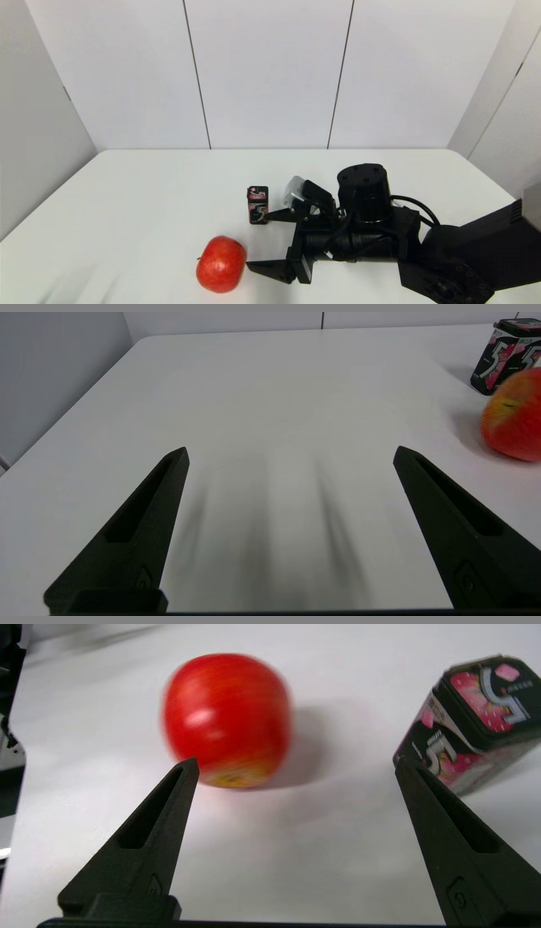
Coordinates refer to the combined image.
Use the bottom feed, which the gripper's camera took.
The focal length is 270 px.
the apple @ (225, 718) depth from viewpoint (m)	0.137
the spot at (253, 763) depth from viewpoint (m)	0.153
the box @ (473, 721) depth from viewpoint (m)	0.115
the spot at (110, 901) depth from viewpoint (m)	0.061
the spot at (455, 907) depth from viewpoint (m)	0.082
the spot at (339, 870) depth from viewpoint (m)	0.169
